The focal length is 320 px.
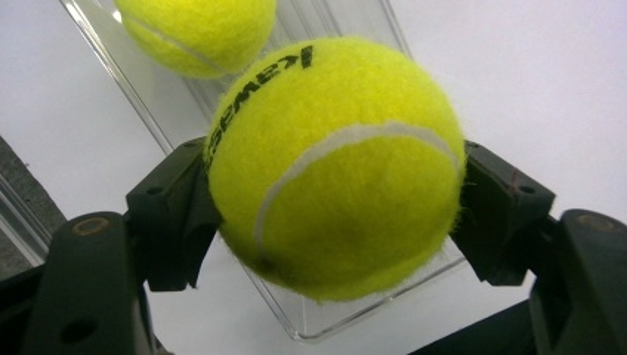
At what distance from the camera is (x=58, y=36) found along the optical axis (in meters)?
0.172

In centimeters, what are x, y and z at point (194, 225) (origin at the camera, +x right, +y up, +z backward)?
(-2.9, -1.2, -7.8)

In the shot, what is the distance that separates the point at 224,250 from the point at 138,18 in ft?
0.469

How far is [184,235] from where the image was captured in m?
0.077

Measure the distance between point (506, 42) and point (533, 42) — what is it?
17 mm

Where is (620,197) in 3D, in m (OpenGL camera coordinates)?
(0.221, -0.014, -0.230)

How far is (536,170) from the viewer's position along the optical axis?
21.9cm

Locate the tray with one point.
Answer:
(318, 321)

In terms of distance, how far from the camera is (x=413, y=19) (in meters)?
0.186

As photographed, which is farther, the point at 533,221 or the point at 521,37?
the point at 521,37

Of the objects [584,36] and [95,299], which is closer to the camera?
[95,299]

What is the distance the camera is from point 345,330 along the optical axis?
0.239 metres

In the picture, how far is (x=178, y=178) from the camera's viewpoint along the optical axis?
8.0 cm

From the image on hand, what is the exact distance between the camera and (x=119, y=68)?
0.585 ft

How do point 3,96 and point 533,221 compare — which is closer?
point 533,221

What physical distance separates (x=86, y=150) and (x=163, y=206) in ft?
0.513

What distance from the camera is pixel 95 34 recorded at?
173 mm

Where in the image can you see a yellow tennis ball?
(333,148)

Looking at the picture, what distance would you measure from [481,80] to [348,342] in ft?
0.672
